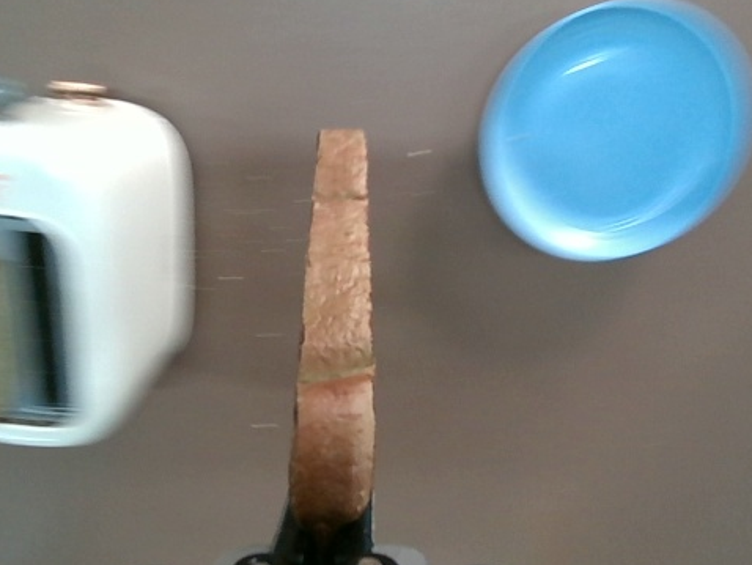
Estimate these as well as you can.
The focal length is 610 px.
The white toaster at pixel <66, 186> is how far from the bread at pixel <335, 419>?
11.7 inches
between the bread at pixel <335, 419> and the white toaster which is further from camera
the white toaster
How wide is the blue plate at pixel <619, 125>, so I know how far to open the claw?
9.0 inches
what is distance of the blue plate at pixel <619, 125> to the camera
19.2 inches
